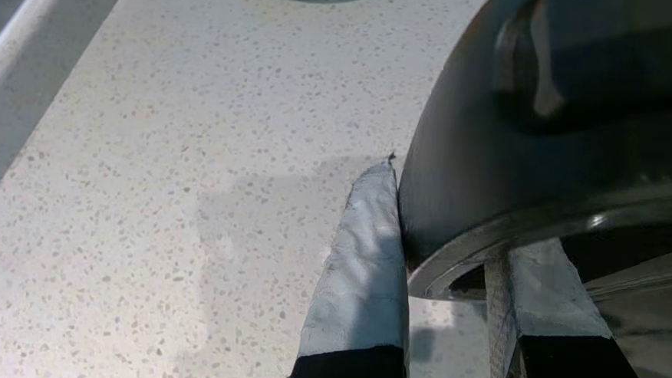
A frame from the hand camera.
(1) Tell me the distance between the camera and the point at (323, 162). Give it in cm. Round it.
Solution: 33 centimeters
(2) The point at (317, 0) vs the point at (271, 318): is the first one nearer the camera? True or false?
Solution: False
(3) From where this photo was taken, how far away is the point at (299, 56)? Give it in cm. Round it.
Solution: 36 centimeters
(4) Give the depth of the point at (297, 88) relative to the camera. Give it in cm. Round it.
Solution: 35 centimeters
